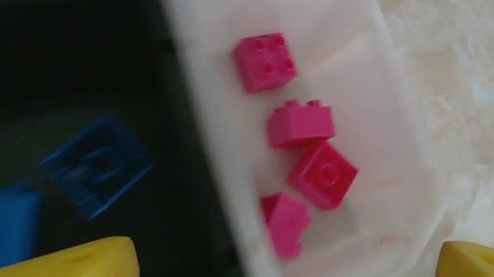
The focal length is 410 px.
### How wide does the blocky pink plastic lego at (264, 58) measure?
About 3.6 cm

### Estimate the real-world distance between the blue lego at (102, 161) and the blocky pink plastic lego at (264, 58).
About 11.1 cm

### distance camera the blue lego at (102, 161)
About 19.7 cm

### Can you tell how far the blocky pink plastic lego at (264, 58) is from the camera?
About 25.3 cm

